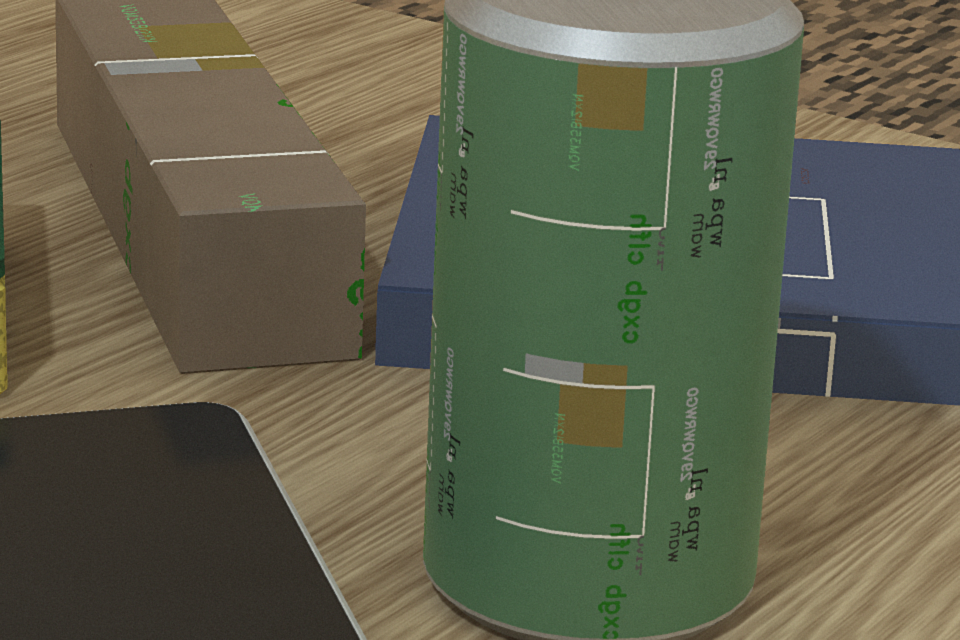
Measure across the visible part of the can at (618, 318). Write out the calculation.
Actual size: about 6.5 cm
Edges: (432, 311), (777, 324)
Apparent size = sqrt((777 - 432)^2 + (324 - 311)^2) = 345 px
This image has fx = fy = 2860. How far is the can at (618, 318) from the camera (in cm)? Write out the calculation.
Depth = focal length * actual size / apparent size = 2860 * 6.5 / 345 = 53.9 cm
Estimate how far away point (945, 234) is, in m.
0.706
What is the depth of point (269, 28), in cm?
91.5
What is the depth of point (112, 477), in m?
0.585
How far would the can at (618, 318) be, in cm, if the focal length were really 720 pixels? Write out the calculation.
Depth = focal length * actual size / apparent size = 720 * 6.5 / 345 = 13.6 cm
